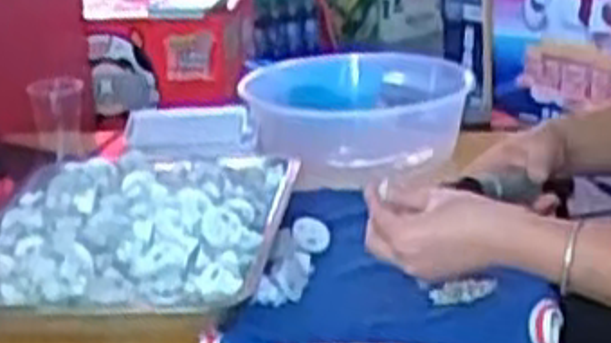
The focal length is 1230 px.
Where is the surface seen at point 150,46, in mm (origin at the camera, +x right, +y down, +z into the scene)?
(-217, -176, 1717)

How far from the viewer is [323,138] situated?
1288 mm

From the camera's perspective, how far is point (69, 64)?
1802 mm

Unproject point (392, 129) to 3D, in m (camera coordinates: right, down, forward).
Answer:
(0.090, -0.044, 1.299)

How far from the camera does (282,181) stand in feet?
3.808

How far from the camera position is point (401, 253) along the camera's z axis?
3.180ft

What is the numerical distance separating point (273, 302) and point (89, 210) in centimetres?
18.0

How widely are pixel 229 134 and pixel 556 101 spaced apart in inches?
56.09

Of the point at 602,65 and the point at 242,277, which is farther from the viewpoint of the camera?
the point at 602,65

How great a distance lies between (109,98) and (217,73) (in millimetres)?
195

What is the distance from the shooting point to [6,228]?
42.01 inches

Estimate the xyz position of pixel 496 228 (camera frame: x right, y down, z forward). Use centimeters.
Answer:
(14.5, 4.3, 95.8)

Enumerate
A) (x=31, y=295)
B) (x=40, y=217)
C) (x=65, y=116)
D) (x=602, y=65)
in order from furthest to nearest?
(x=602, y=65), (x=65, y=116), (x=40, y=217), (x=31, y=295)

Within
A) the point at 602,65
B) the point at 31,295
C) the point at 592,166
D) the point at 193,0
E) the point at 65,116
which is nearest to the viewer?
the point at 31,295

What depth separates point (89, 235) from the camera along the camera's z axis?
1.009 m

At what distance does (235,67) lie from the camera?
1731 millimetres

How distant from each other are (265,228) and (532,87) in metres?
1.639

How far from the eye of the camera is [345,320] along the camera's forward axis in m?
0.997

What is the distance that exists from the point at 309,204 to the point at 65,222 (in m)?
0.235

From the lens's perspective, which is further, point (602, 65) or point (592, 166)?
point (602, 65)

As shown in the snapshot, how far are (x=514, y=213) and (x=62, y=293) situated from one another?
350 mm

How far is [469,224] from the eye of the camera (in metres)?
0.958
